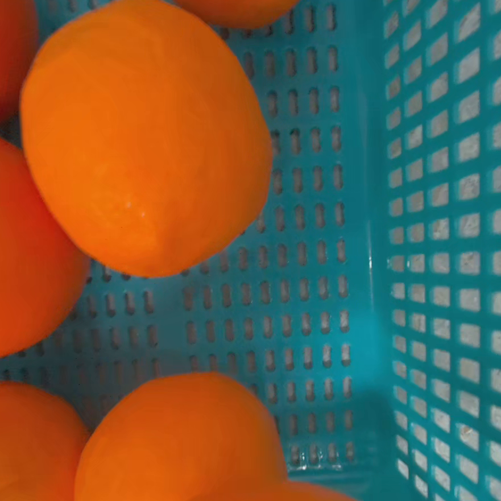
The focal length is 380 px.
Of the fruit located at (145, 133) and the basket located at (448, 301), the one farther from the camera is the basket.
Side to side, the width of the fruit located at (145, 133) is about 7.2 centimetres.
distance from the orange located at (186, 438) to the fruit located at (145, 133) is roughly 9.1 centimetres
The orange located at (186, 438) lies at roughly 13.1 centimetres from the camera.
